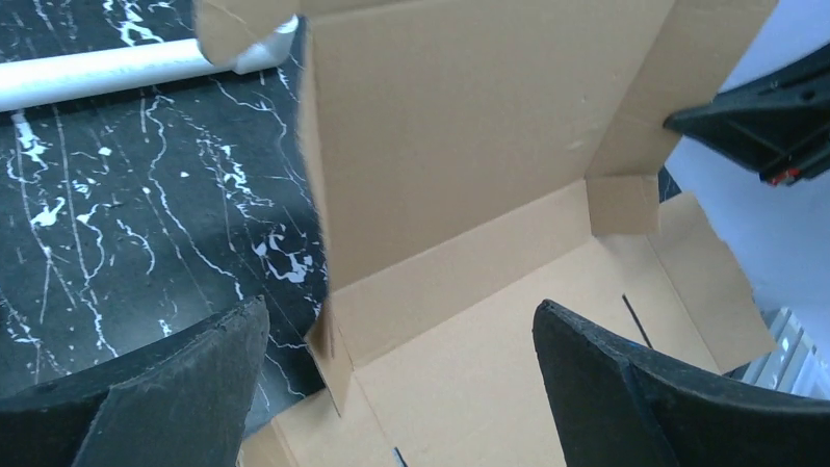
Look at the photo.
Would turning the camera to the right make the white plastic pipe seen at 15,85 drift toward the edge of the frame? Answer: yes
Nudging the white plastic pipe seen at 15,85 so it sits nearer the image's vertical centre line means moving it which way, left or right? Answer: right
